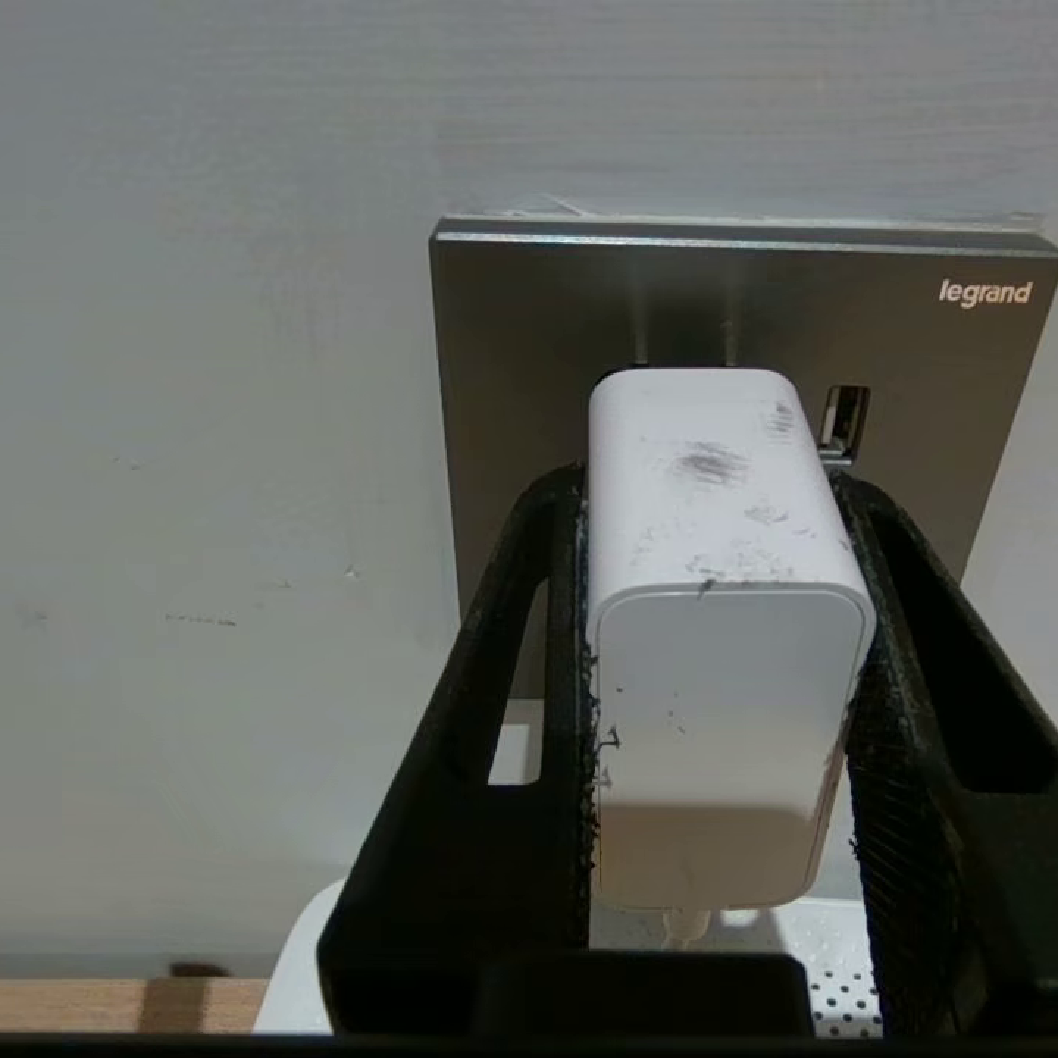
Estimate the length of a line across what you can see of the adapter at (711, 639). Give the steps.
Physical size ≈ 2.9 cm
Edges: (588, 639), (872, 639)
Size in the image = 872 - 588 = 284 px
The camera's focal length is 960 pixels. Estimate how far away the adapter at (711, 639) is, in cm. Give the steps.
Distance from the camera = focal length · physical size / size in the image = 960 · 2.9 / 284 = 9.8 cm
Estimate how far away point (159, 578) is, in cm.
16.5
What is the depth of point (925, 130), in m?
0.12
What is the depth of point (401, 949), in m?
0.07
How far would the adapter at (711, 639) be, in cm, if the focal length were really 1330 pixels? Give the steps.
Distance from the camera = focal length · physical size / size in the image = 1330 · 2.9 / 284 = 13.6 cm
